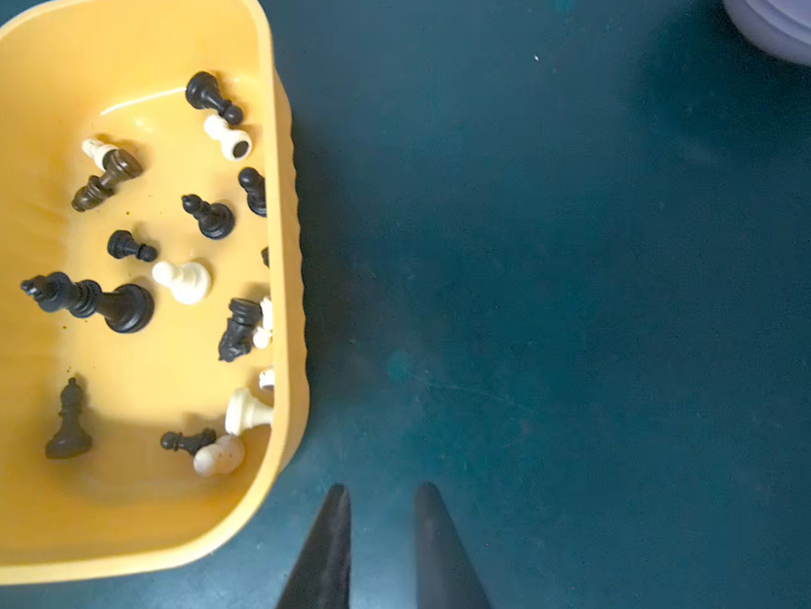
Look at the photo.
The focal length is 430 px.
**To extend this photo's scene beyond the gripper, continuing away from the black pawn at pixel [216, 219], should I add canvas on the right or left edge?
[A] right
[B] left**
A

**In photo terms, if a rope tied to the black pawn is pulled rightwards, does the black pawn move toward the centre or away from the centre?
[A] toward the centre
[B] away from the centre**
A

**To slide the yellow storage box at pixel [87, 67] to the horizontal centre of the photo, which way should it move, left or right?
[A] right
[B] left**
A

